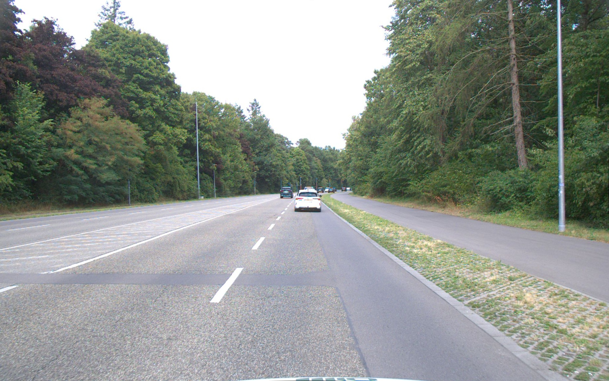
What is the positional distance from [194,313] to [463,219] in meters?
18.6

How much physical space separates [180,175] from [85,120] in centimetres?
2700

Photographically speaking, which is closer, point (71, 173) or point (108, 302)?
point (108, 302)

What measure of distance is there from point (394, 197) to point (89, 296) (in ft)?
151

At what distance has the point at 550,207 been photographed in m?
20.2

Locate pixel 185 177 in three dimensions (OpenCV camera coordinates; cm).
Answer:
(-1699, -133, 7007)

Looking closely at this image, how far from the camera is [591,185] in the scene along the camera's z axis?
16225 mm

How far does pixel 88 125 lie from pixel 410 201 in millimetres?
26995

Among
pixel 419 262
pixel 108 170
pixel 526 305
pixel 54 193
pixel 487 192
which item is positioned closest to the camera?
pixel 526 305

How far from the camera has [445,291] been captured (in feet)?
26.2

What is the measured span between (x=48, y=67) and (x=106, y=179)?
9.02 meters

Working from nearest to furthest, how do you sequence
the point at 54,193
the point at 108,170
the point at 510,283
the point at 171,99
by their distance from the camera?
1. the point at 510,283
2. the point at 54,193
3. the point at 108,170
4. the point at 171,99

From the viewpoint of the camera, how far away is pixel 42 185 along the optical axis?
1480 inches

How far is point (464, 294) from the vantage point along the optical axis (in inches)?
300

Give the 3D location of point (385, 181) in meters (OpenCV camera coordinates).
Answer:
(8.78, -0.68, 59.40)

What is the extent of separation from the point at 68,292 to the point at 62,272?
205cm

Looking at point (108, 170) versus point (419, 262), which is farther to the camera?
point (108, 170)

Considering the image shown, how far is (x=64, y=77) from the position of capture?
38.9m

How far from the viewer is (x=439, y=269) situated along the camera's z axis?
9.87m

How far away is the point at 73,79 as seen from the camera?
133 ft

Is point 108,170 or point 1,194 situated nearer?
point 1,194

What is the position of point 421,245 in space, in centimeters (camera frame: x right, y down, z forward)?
(299, 148, 1368)

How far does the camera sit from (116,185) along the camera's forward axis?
47.2 m
